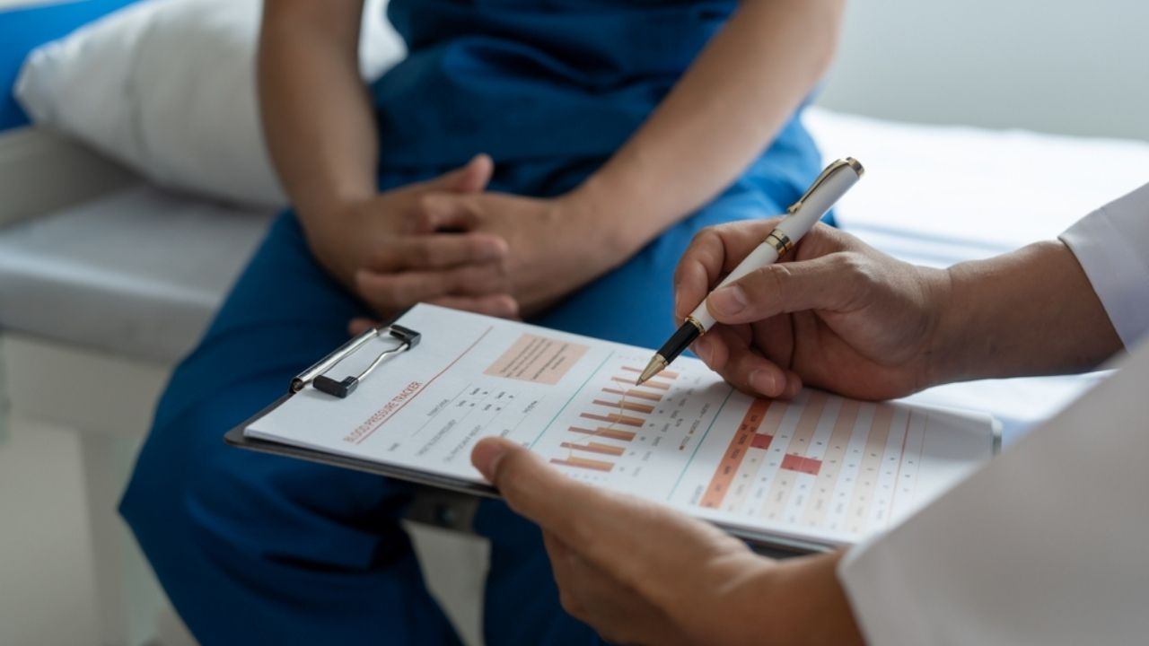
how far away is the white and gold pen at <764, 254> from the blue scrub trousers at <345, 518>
roughly 28.6 centimeters
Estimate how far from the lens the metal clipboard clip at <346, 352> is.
About 69.8 centimeters from the camera.
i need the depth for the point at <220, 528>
Its depth is about 84.8 centimeters.
